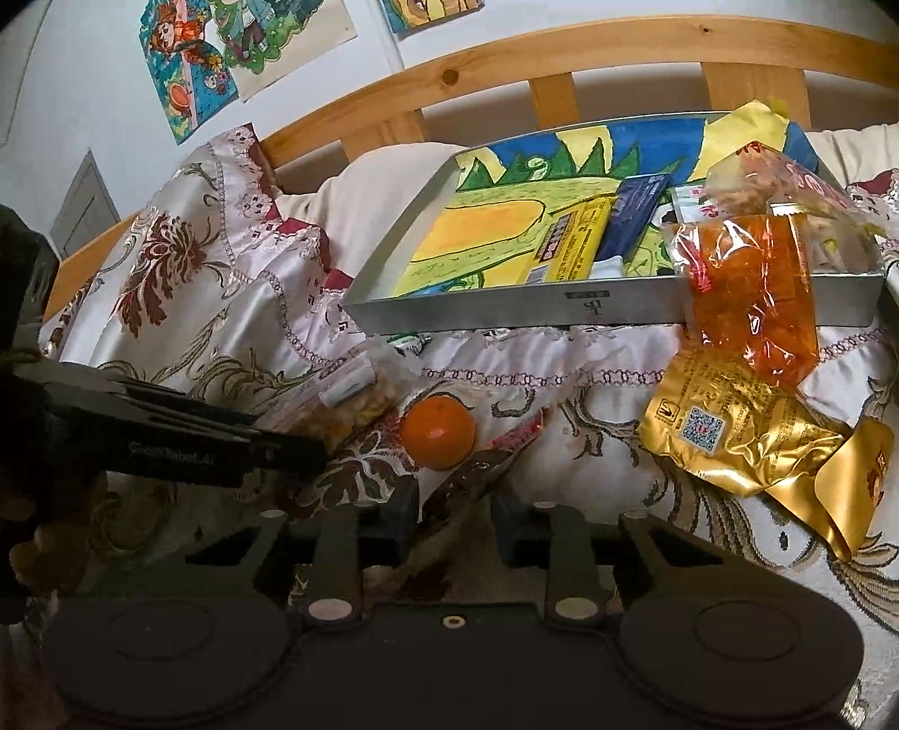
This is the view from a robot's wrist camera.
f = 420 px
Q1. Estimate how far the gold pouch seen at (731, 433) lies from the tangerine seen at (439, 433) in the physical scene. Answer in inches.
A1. 4.7

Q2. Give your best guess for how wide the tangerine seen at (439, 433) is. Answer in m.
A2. 0.035

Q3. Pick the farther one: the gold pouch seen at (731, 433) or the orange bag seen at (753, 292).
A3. orange bag

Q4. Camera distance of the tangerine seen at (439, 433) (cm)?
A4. 18.5

